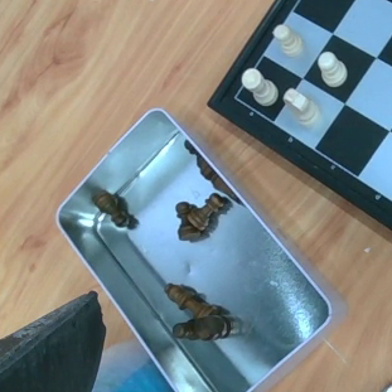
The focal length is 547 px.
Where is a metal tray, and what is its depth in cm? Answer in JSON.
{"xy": [122, 276], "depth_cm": 41.2}
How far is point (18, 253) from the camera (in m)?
0.46
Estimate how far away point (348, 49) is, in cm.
36.1
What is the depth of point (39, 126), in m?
0.47
